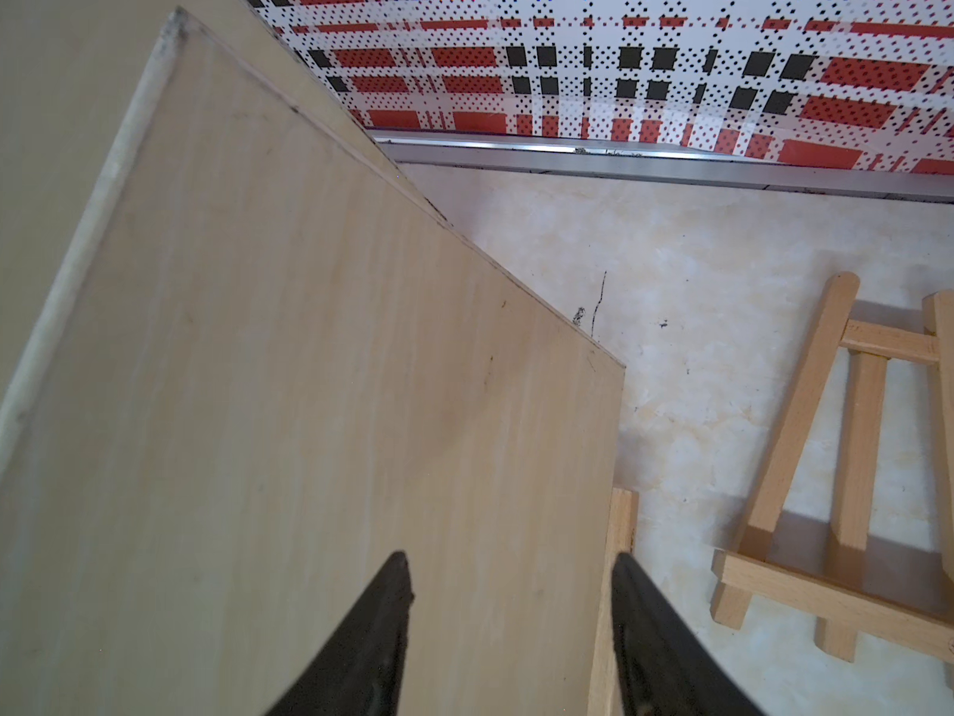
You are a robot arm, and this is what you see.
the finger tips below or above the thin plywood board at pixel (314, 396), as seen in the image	below
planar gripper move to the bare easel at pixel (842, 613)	225 mm right and 176 mm down
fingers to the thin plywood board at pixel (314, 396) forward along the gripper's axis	37 mm
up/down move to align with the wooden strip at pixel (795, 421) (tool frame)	99 mm down
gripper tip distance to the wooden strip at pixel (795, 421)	320 mm
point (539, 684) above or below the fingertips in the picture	below
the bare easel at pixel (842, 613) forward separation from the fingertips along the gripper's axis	106 mm
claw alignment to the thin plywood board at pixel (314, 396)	56 mm left and 25 mm up
